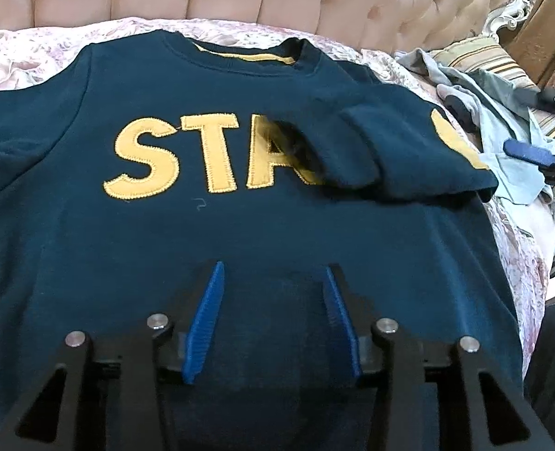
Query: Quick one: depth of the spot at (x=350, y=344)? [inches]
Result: 2.9 inches
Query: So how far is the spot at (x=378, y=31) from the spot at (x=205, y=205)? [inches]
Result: 24.5 inches
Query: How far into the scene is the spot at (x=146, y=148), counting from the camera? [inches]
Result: 5.6 inches
